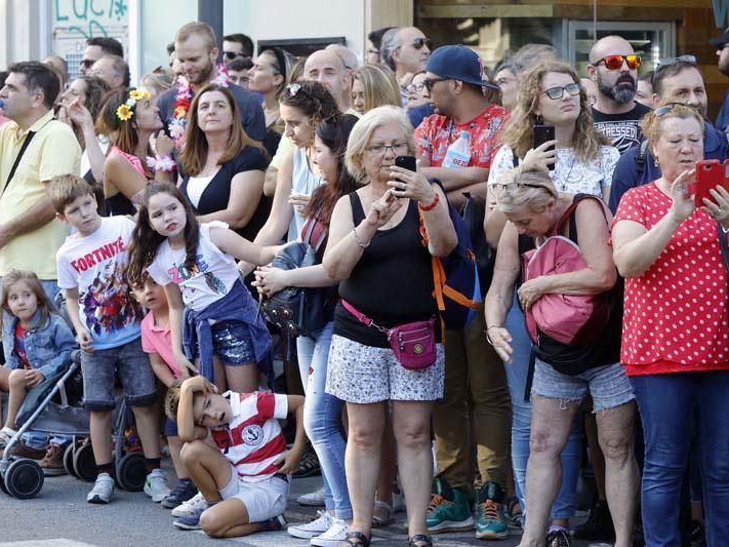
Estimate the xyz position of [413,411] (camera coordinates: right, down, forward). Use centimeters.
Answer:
(21, 60, 1254)

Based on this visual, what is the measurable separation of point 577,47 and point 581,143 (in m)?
12.0

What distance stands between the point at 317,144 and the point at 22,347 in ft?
11.7

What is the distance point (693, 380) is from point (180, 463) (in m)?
4.52

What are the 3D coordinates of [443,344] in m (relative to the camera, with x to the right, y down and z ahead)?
(0.35, 0.31, 12.88)

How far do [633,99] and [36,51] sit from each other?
2077 centimetres

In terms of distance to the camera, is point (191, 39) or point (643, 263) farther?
point (191, 39)

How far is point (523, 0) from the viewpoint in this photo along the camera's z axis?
82.8 feet

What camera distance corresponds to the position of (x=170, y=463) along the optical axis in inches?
679

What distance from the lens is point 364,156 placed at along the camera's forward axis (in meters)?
12.6

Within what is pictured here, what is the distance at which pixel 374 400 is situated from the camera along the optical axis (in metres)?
12.5

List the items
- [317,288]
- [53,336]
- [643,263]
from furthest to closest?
[53,336] → [317,288] → [643,263]

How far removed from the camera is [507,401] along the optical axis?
44.9 ft

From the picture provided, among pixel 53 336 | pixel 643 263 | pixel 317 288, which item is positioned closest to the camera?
pixel 643 263

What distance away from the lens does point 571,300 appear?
461 inches

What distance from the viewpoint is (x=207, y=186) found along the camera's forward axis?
1579 cm

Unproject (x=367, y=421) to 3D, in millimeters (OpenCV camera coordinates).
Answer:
(13, 645, 12651)

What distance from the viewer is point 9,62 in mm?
34754

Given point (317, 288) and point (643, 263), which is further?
point (317, 288)

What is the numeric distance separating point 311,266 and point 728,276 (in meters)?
2.70

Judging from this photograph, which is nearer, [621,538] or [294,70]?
[621,538]

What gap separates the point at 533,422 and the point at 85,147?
22.6 ft

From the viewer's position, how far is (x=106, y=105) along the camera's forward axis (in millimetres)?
17301
